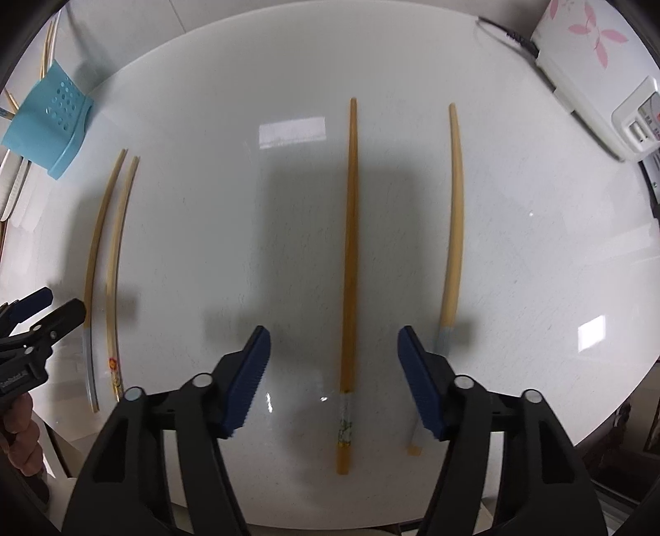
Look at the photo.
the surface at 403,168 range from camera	0.145 m
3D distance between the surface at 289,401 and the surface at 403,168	0.152 m
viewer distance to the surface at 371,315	0.131 m
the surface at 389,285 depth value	0.134 m
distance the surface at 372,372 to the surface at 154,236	0.164 m
